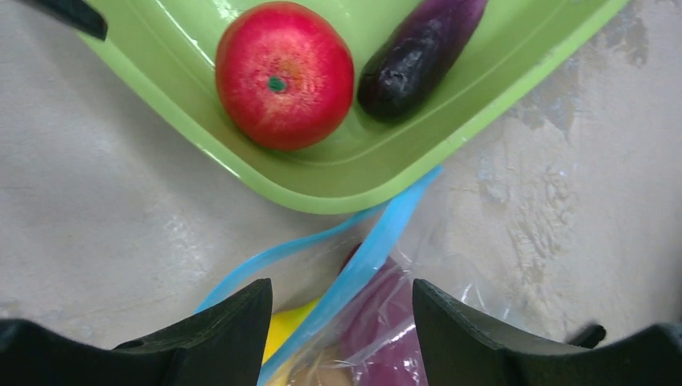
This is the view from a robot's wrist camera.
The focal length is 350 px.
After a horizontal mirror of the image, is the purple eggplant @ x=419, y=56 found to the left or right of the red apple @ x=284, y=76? left
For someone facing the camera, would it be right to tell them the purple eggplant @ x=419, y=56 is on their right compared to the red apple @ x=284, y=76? no
